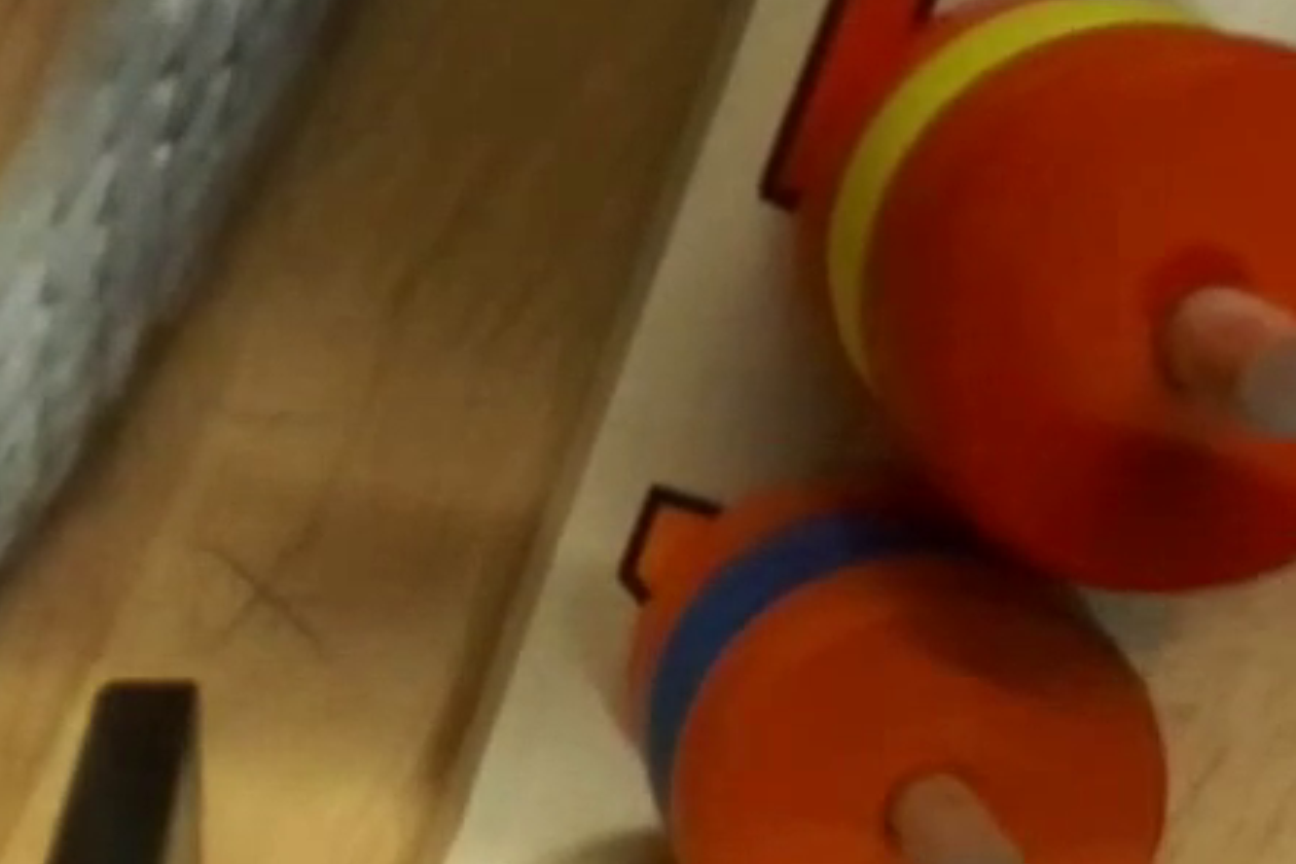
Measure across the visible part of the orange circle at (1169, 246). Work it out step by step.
True size ≈ 3.8 cm
Opposite edges: (1169, 30), (1169, 588)
Size in the image = 588 - 30 = 558 px
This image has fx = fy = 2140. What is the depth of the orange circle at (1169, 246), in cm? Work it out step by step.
Depth = focal length · true size / size in the image = 2140 · 3.8 / 558 = 14.6 cm
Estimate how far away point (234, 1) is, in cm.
16.8
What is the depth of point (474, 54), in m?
0.184
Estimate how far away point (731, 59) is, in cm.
17.6
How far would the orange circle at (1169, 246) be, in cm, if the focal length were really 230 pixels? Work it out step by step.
Depth = focal length · true size / size in the image = 230 · 3.8 / 558 = 1.6 cm
